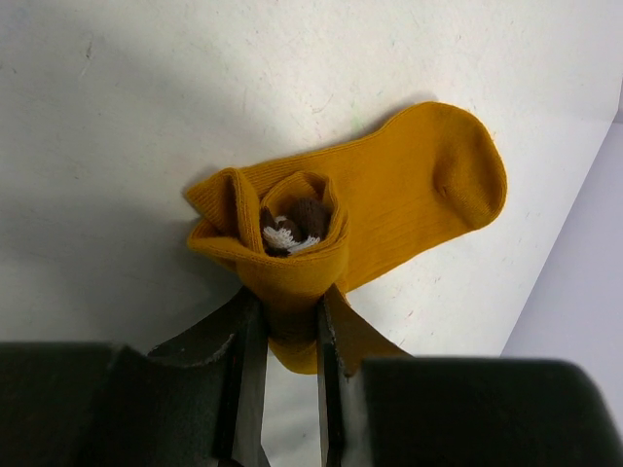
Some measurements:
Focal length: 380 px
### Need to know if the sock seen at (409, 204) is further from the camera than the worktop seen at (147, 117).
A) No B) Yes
B)

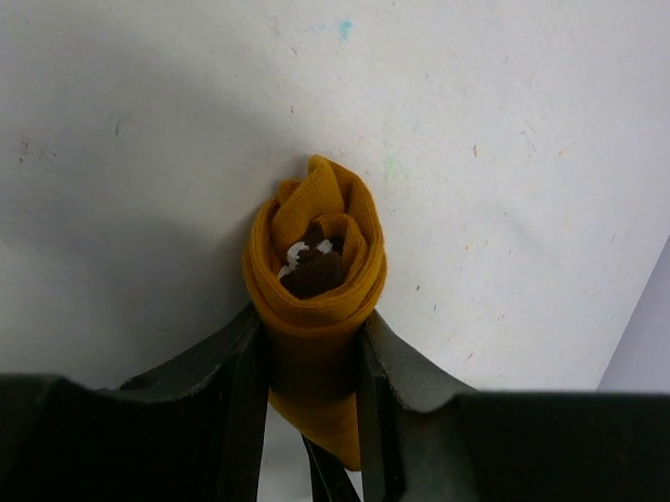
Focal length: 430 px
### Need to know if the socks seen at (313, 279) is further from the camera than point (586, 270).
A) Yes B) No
B)

